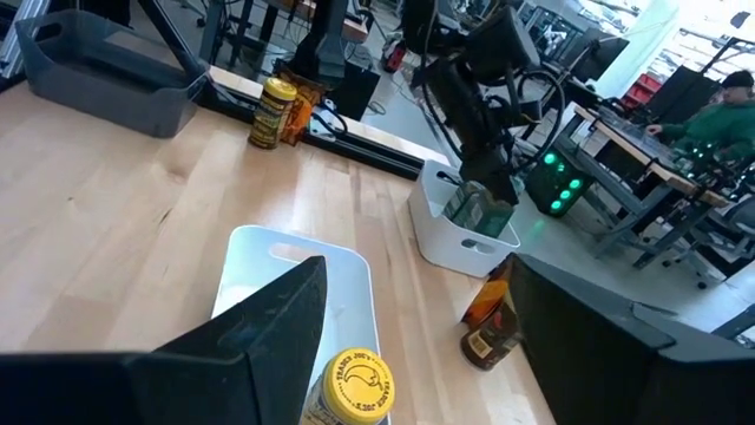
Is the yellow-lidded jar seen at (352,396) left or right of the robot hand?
Left.
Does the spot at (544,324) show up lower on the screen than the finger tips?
Yes.
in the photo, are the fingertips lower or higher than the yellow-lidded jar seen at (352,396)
Higher.
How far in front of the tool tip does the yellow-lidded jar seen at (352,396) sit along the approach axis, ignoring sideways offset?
Roughly 0.089 metres.
